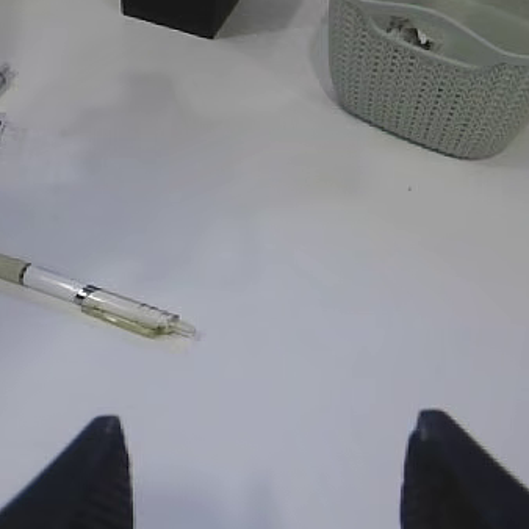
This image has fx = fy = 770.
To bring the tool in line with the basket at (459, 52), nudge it right.
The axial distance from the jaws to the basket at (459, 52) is 0.348 m.
